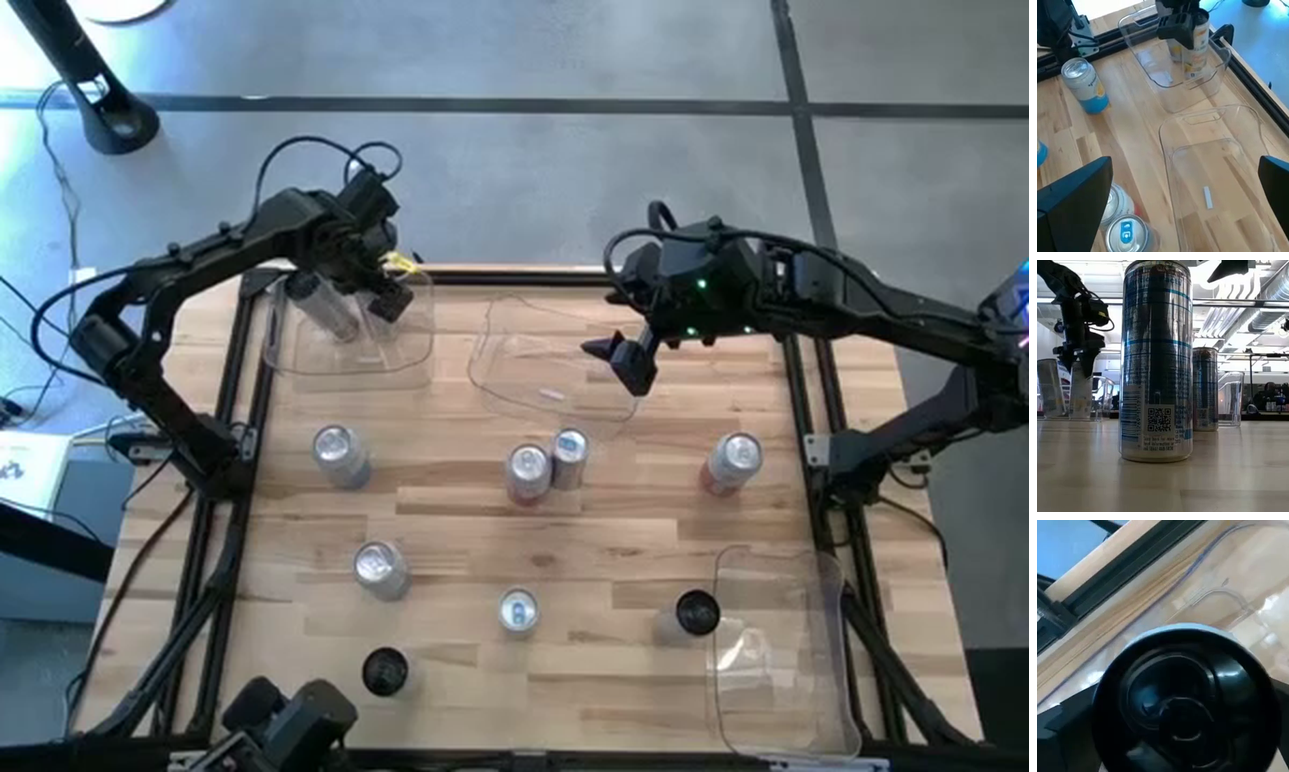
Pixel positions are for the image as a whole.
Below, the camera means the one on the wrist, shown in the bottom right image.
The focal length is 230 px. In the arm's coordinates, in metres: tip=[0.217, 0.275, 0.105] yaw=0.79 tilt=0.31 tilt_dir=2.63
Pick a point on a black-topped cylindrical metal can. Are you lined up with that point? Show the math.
Black-topped cylindrical metal can: pixel (1184, 698)
Going straight down, the gripper lands at: (1192, 687)
Offset right in the image ≈ -0.003 m
Offset up in the image ≈ 0.004 m
Image right, in the arm's axes = (cos(yaw), sin(yaw)) = (cos(0.79), sin(0.79)) = (0.704, 0.710)
Image up, in the arm's axes = (-sin(yaw), cos(yaw)) = (-0.710, 0.704)
Move = offset right × image right + offset up × image up = -0.003 × (0.704, 0.710) + 0.004 × (-0.710, 0.704) = (-0.005, 0.001) m
Goal = tip + move = (0.217, 0.275) + (-0.005, 0.001) = (0.212, 0.276) m
Distance to move = √((-0.005)² + 0.001²) = 0.005 m
Lined up (within 0.02 m)? 0.005 < 0.02, so yes
